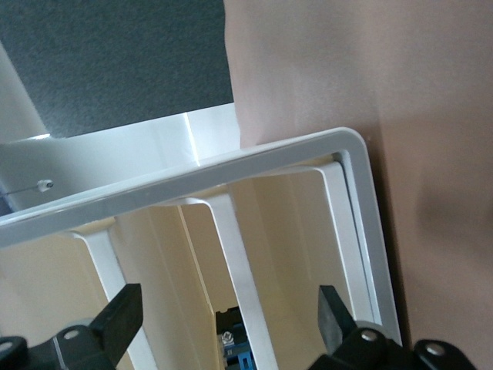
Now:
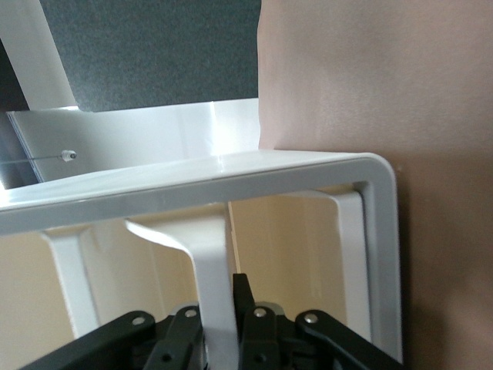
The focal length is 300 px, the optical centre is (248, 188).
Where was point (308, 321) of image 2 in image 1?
on the gripper
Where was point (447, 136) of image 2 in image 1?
[400, 104]
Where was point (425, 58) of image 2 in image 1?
[375, 45]
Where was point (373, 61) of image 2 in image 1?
[335, 52]
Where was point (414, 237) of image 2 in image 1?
[389, 193]
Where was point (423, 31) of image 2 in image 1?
[370, 24]
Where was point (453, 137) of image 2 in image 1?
[405, 104]
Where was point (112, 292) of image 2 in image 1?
[140, 279]
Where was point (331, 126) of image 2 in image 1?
[307, 114]
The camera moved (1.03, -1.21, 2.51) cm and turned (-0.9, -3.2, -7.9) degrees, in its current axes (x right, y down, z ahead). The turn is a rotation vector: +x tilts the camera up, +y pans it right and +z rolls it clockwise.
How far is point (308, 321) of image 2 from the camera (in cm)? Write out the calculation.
Match in image 1: it moves with the camera, so can't triangulate
Depth by eye: about 11.2 cm
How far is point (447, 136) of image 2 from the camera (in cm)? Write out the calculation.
Match in image 1: (400, 104)
Lens distortion: small
Without the rotation = (400, 104) rotated by (0.9, 3.2, 7.9) degrees = (433, 120)
Disparity in y = 120 - 136 = -16 px
Pixels from centre = 120 - 188 = -68 px
Depth = (focal length * move down - pixels from centre * move ahead) / disparity = (300 * (-1.21) - (-68) * 2.51) / (-16) = (-363 - (-170.68)) / (-16) = -192.32 / (-16) = 12.0 cm
